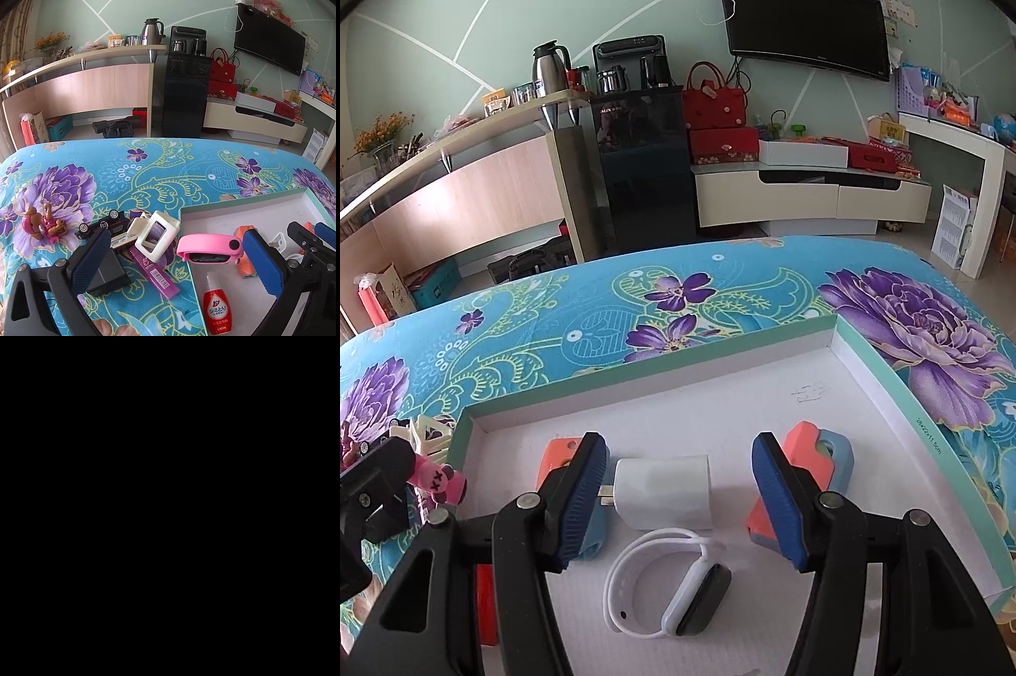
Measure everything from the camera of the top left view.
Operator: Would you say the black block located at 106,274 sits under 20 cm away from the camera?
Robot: yep
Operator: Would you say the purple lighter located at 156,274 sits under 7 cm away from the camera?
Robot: nope
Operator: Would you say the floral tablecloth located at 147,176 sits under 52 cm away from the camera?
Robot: yep
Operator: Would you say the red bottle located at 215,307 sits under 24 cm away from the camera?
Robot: yep
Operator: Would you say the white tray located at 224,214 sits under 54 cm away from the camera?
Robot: yep
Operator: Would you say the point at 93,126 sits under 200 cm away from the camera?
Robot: yep
